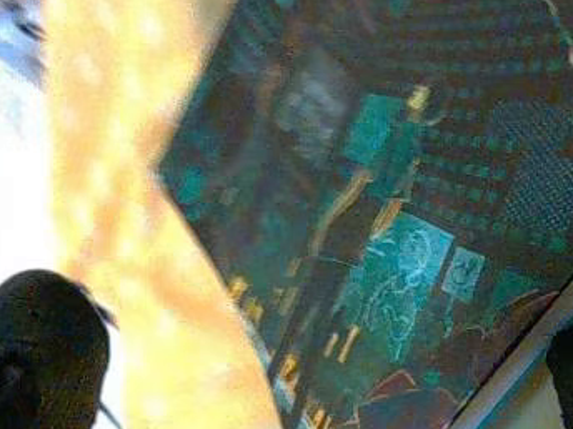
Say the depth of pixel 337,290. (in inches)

about 5.3 in

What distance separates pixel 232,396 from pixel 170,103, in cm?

about 9.5 cm

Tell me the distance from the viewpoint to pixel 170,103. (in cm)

about 21.6 cm

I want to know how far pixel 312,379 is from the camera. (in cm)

about 13.8 cm

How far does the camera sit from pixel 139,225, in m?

about 0.228 m

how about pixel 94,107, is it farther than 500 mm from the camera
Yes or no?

no

